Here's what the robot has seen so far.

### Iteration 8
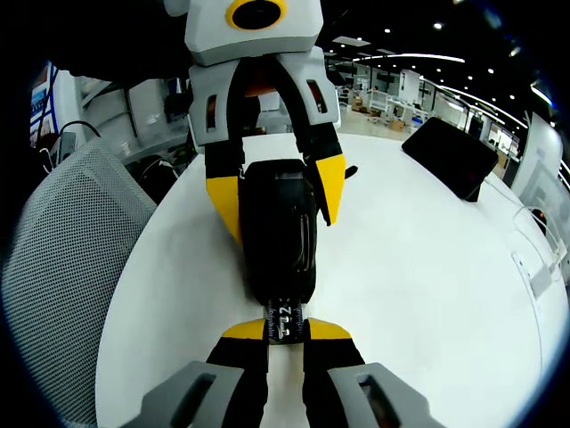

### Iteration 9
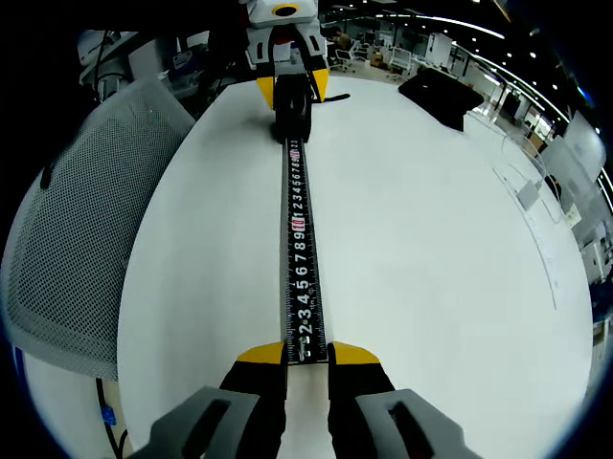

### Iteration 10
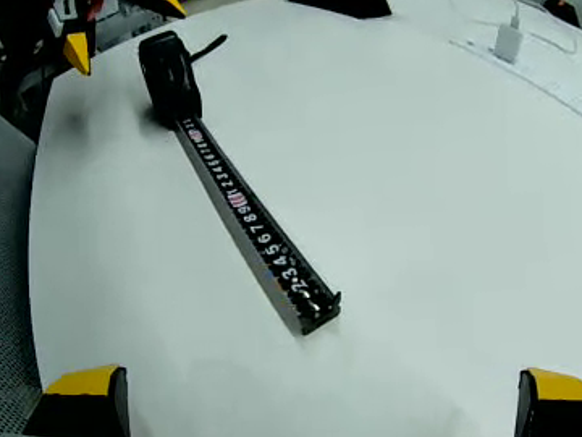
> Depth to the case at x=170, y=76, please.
The case at x=170, y=76 lies at roughly 29.3 centimetres from the camera.
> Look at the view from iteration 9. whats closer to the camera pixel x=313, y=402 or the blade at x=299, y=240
Comparing pixel x=313, y=402 and the blade at x=299, y=240, the smaller distance from the camera belongs to pixel x=313, y=402.
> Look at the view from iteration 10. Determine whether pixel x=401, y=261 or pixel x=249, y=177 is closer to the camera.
Of pixel x=249, y=177 and pixel x=401, y=261, the one nearer the lens is pixel x=401, y=261.
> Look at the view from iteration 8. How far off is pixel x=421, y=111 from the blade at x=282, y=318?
The distance of the blade at x=282, y=318 from pixel x=421, y=111 is about 481.2 centimetres.
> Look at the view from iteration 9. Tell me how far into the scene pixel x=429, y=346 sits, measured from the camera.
The distance from the camera to pixel x=429, y=346 is 12.2 centimetres.
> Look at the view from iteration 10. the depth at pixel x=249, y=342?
From the lens, pixel x=249, y=342 is about 17.9 centimetres away.
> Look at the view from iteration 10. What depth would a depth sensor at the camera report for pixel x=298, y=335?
In camera coordinates, pixel x=298, y=335 has a depth of 17.8 centimetres.
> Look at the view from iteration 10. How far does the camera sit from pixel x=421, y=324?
The distance from the camera to pixel x=421, y=324 is 17.3 centimetres.
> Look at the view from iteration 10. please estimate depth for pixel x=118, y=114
As far as I can tell, pixel x=118, y=114 is 36.5 centimetres from the camera.
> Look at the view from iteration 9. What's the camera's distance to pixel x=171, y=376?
The camera is separated from pixel x=171, y=376 by 10.5 centimetres.
